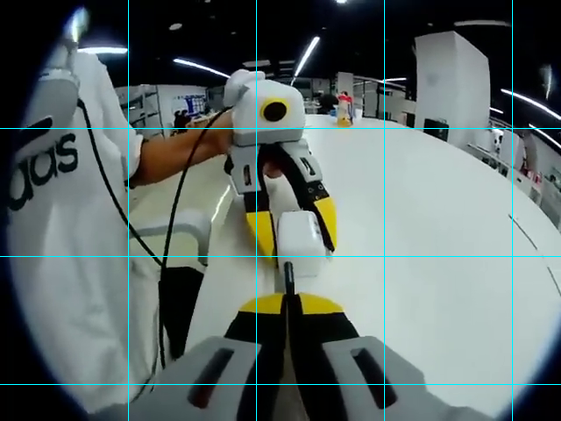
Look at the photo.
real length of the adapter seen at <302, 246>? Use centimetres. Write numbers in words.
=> six centimetres
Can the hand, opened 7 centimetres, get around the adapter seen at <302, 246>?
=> yes
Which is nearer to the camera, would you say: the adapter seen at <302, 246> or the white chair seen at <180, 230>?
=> the adapter
